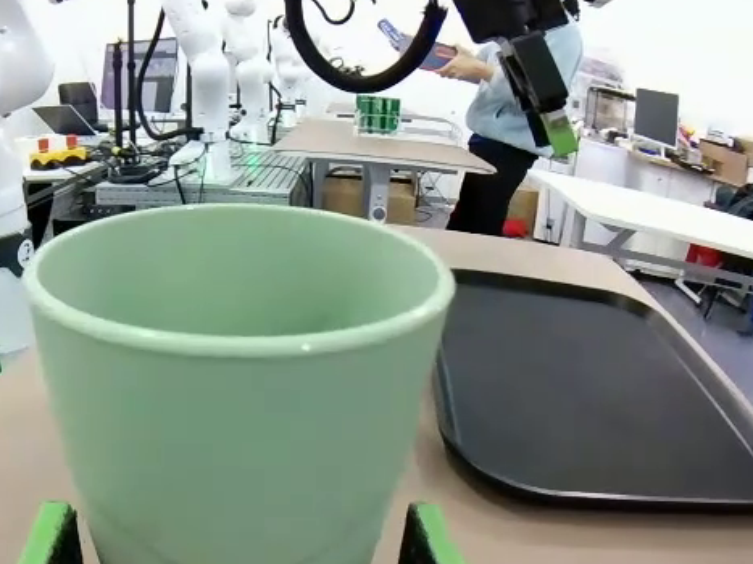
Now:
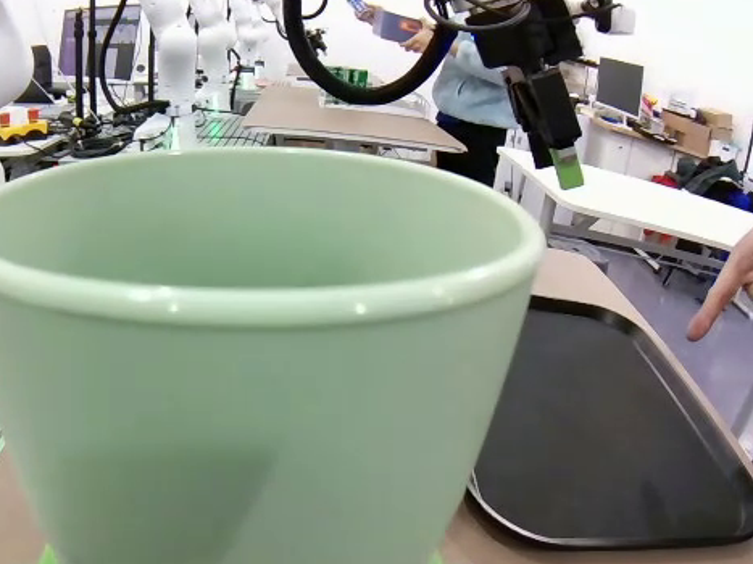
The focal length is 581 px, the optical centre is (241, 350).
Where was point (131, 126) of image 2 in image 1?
[167, 155]
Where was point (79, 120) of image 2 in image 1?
[118, 149]
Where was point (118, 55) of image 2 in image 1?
[158, 88]
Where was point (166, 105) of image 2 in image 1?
[200, 132]
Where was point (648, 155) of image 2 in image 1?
[687, 186]
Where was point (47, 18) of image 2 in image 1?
[91, 56]
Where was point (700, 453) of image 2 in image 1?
[719, 424]
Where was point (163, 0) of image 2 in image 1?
[196, 29]
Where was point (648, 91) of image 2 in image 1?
[685, 121]
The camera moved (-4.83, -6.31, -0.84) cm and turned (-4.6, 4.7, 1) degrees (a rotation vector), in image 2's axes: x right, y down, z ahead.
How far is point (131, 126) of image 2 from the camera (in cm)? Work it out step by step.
Same point in image 1: (167, 155)
Lens distortion: too large to triangulate
Depth by eye: about 182.8 cm
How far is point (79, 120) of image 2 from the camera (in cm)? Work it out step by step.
Same point in image 1: (118, 149)
Lens distortion: too large to triangulate
Depth by eye: about 189.1 cm
